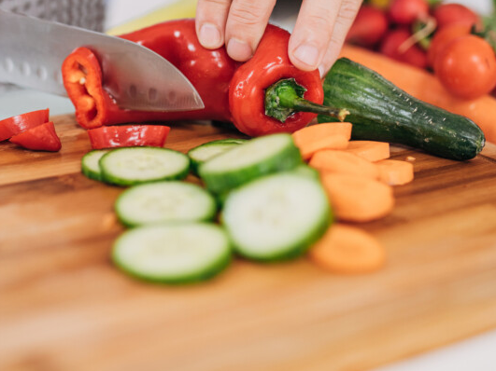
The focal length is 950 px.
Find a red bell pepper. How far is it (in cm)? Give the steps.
Position in the image: (209, 82)
Edge pixels: (63, 76), (344, 111)
Span in pixels = sqrt((344 - 63)^2 + (111 - 76)^2) = 283 px
True span: about 14.9 cm
Distance from the camera = focal length * true span / span in pixels = 950 * 14.9 / 283 = 50.0 cm
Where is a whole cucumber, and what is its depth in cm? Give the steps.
Position in the image: (398, 115)
Edge pixels: (325, 82), (480, 149)
Span in pixels = sqrt((480 - 325)^2 + (149 - 82)^2) = 169 px
True span: about 8.6 cm
Distance from the camera = focal length * true span / span in pixels = 950 * 8.6 / 169 = 48.3 cm
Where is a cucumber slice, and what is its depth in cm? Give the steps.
Position in the image: (172, 253)
Edge pixels: (112, 254), (231, 251)
Span in pixels = sqrt((231 - 112)^2 + (254 - 251)^2) = 119 px
True span: about 4.6 cm
Distance from the camera = focal length * true span / span in pixels = 950 * 4.6 / 119 = 36.7 cm
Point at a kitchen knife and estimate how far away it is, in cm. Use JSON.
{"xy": [45, 53], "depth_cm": 52.5}
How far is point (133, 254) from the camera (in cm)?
37.1
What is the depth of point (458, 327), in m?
0.362
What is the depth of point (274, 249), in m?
0.372
